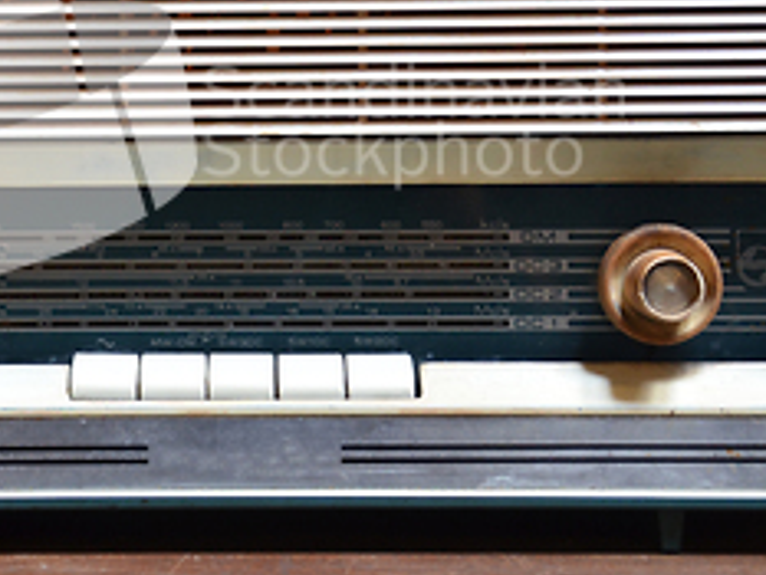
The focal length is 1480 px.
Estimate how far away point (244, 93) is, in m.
0.47
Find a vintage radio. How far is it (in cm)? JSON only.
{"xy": [254, 136], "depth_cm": 46.7}
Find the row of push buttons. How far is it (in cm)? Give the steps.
Position in the image: (241, 376)
Opposite edges: (73, 376), (412, 376)
Size in pixels = 412 - 73 = 339 px
Physical size ≈ 10.7 cm
Depth = focal length × physical size / size in pixels = 1480 × 10.7 / 339 = 46.7 cm
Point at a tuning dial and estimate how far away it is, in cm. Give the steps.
Position in the image: (662, 284)
Opposite edges: (599, 267), (721, 303)
Size in pixels = √((721 - 599)² + (303 - 267)²) = 127 px
Physical size ≈ 4.0 cm
Depth = focal length × physical size / size in pixels = 1480 × 4.0 / 127 = 46.6 cm
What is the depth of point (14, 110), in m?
0.47
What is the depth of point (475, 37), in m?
0.47
